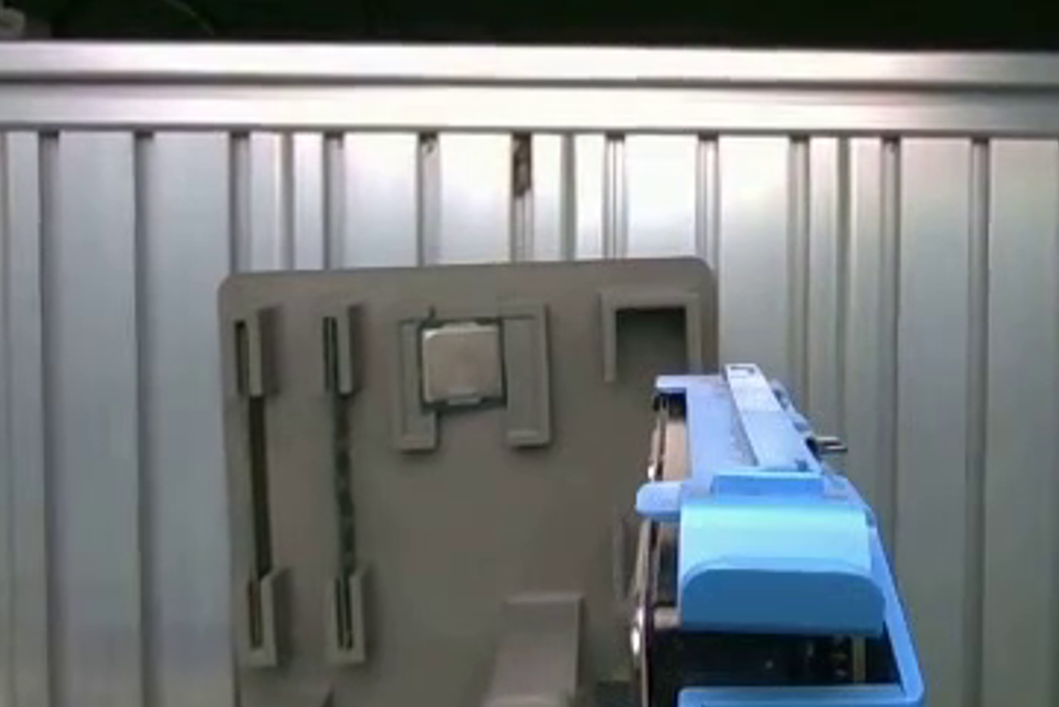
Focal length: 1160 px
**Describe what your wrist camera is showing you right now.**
I see a plate with raised slots and brackets lying on a ribbed metallic surface. A small square piece sits between two of the brackets, and two thin strips are held upright in slots beside it. A bright plastic part with dark pieces beneath it reaches in from the lower right.

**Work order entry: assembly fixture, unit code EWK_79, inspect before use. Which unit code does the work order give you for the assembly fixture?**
EWK_79

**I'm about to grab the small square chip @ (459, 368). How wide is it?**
32 millimeters.

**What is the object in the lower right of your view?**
It is a blue plastic part, probably a piece of your gripper.

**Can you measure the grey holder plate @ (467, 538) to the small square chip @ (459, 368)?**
74 millimeters.

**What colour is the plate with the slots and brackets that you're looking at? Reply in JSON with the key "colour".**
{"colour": "grey"}

